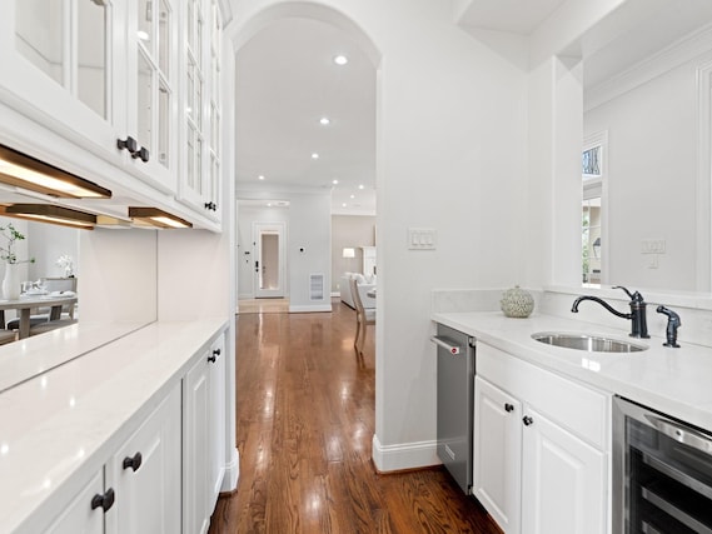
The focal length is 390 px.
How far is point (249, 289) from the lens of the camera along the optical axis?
452 inches

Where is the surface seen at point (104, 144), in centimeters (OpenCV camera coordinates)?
(-48, -23, 76)

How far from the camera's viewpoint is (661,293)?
154cm

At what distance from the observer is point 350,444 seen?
97.3 inches

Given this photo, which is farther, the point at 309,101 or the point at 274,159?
the point at 274,159

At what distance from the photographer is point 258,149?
5.94 metres

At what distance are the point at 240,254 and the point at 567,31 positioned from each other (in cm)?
1042

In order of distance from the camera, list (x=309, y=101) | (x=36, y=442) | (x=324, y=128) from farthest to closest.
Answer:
(x=324, y=128)
(x=309, y=101)
(x=36, y=442)

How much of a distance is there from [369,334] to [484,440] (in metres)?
4.36

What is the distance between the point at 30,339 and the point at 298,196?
7.83 meters

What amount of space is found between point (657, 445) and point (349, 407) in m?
2.41

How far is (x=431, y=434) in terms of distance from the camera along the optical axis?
220 centimetres

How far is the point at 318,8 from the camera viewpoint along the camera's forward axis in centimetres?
211

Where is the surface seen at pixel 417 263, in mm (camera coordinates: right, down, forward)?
(348, -21, 2188)

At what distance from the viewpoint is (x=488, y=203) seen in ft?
7.45

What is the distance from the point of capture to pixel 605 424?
1.03m

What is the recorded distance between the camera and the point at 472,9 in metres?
2.10

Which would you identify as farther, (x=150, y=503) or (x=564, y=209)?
(x=564, y=209)

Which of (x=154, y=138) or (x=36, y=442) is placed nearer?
(x=36, y=442)

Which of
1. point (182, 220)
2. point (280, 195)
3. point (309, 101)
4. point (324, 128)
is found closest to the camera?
point (182, 220)

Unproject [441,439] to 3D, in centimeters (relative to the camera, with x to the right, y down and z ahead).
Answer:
(47, 95, 212)

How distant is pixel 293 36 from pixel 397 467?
3.06 metres

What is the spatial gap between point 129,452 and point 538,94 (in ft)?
8.13
